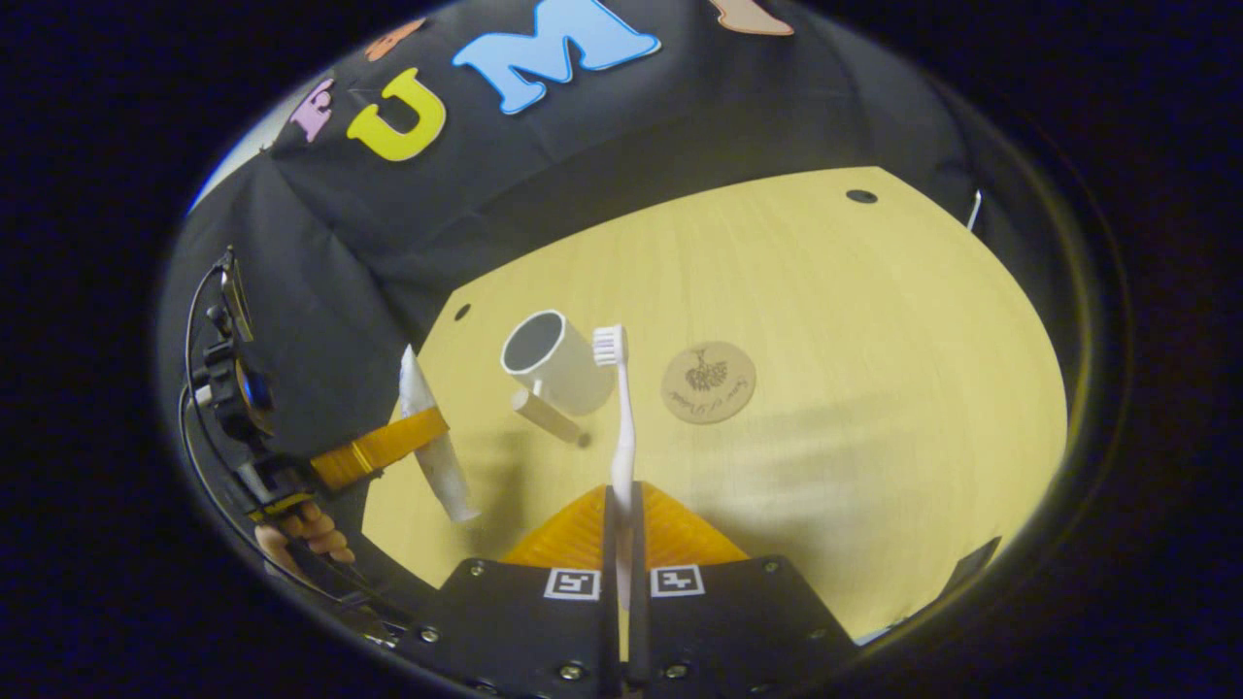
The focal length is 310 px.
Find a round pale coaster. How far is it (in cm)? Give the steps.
Position in the image: (710, 375)
Edges: (662, 382), (755, 382)
Apparent span = 755 − 662 = 93 px
True span ≈ 9.3 cm
Distance = focal length × true span / apparent span = 310 × 9.3 / 93 = 31.0 cm
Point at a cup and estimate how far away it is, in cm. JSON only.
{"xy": [571, 372], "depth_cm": 28.8}
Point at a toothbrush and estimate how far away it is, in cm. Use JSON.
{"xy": [610, 336], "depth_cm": 16.3}
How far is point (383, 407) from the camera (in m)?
0.815
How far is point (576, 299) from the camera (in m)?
0.495
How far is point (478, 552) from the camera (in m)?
0.275
